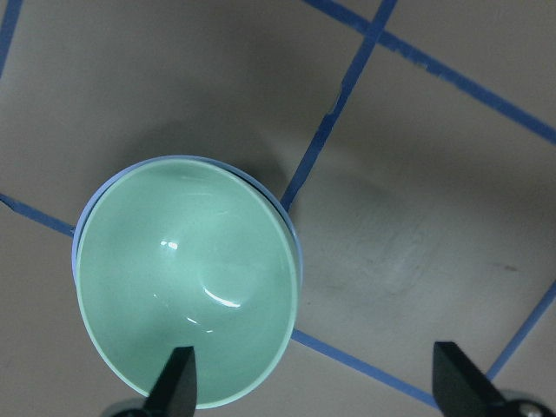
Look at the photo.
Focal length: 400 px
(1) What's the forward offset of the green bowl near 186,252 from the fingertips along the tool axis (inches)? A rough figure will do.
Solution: 7 in
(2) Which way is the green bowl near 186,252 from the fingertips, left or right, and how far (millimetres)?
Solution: Left: 90 mm
